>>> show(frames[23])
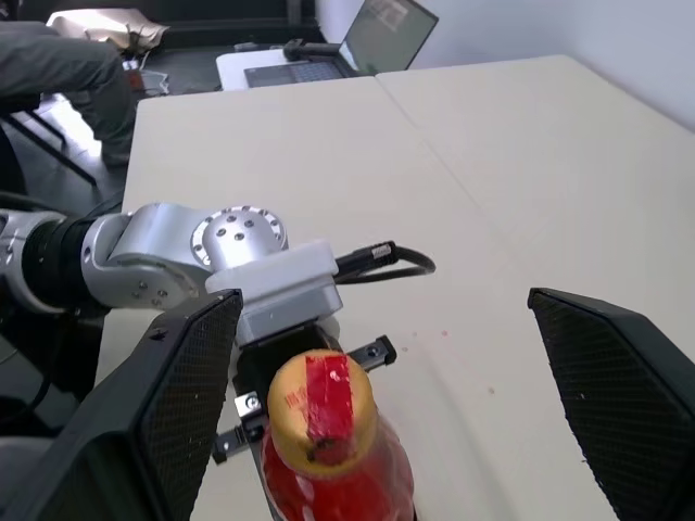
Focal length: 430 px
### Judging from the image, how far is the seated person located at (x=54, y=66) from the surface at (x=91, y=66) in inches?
approx. 3.9 in

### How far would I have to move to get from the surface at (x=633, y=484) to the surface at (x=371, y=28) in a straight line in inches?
approx. 43.3 in

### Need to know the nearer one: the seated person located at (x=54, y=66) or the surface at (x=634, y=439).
the surface at (x=634, y=439)

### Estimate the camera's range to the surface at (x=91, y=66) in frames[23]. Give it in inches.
approx. 53.1 in

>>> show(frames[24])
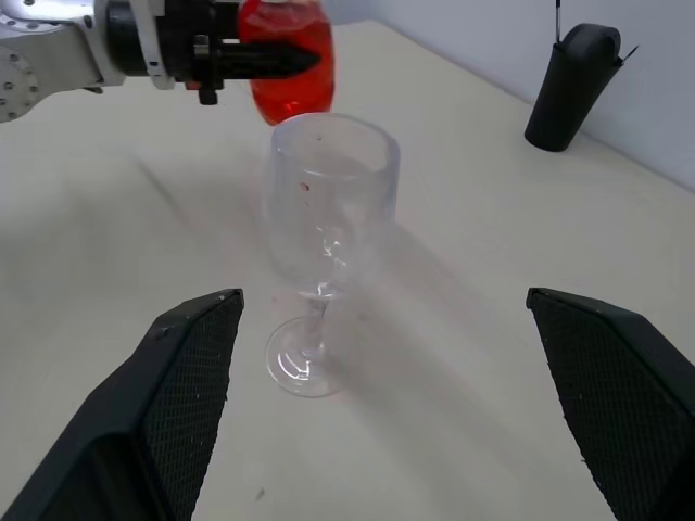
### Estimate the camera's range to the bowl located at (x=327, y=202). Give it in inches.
approx. 7.3 in

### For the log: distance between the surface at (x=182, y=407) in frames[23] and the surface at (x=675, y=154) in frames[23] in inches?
approx. 28.4 in

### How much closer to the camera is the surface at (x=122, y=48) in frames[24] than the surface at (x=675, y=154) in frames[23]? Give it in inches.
11.4 in

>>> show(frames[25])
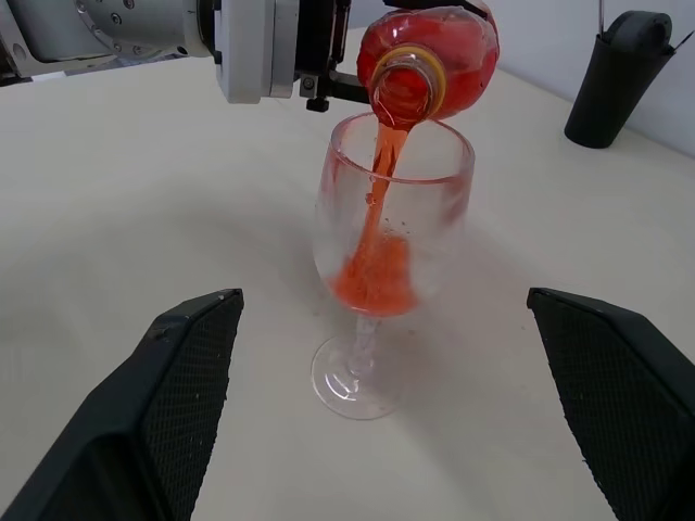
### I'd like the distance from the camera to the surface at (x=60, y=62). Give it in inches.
approx. 9.2 in

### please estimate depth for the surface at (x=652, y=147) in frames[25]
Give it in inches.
approx. 22.1 in

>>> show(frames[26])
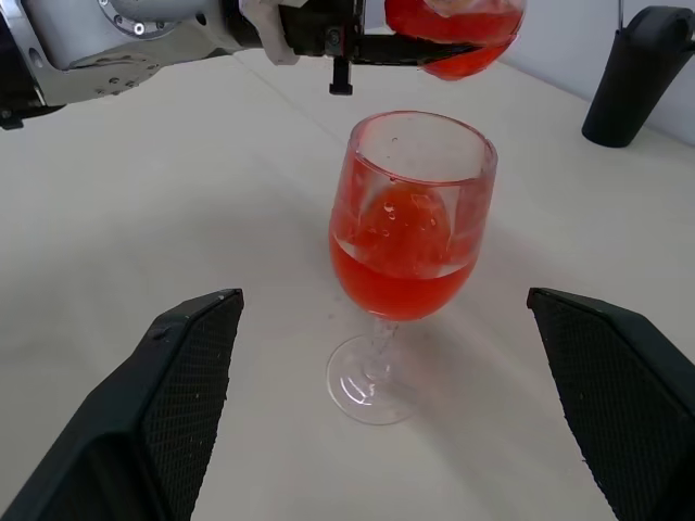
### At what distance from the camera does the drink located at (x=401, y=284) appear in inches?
approx. 6.7 in

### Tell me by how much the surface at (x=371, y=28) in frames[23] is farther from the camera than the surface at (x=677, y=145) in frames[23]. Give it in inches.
approx. 16.1 in

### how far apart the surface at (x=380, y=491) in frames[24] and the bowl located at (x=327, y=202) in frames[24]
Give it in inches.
approx. 6.9 in

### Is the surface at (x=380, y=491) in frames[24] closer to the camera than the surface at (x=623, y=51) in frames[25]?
yes

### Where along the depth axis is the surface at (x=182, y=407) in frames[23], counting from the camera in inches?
approx. 2.8 in

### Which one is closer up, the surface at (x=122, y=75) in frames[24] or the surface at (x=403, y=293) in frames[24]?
the surface at (x=122, y=75) in frames[24]

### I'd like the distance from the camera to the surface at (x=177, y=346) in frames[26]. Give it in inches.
approx. 2.7 in

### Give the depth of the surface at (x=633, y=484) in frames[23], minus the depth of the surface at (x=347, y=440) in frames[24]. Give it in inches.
-7.9 in

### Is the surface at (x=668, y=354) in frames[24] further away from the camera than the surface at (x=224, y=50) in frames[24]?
no

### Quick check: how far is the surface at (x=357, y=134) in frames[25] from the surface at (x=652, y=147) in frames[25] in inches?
approx. 22.2 in

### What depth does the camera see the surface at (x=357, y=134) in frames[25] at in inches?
approx. 7.4 in

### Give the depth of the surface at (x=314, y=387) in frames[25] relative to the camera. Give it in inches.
approx. 10.9 in

